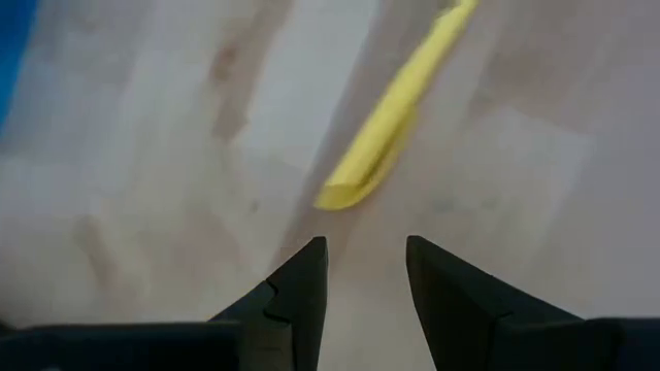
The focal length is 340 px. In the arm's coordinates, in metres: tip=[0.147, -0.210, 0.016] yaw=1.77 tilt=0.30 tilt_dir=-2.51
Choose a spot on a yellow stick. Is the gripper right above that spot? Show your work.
Yellow stick: pixel (397, 113)
Going straight down, the gripper lands at: (366, 227)
Gap right in the image ≈ 0.012 m
Gap up in the image ≈ 0.048 m
Image right, in the arm's axes = (cos(yaw), sin(yaw)) = (cos(1.77), sin(1.77)) = (-0.198, 0.980)
Image up, in the arm's axes = (-sin(yaw), cos(yaw)) = (-0.980, -0.198)
Move = gap right × image right + gap up × image up = 0.012 × (-0.198, 0.980) + 0.048 × (-0.980, -0.198) = (-0.049, 0.002) m
New position = tip + move = (0.147, -0.210) + (-0.049, 0.002) = (0.098, -0.208) m
Distance to move = √((-0.049)² + 0.002²) = 0.049 m
Lined up (within 0.02 m)? 0.049 ≥ 0.02, so no
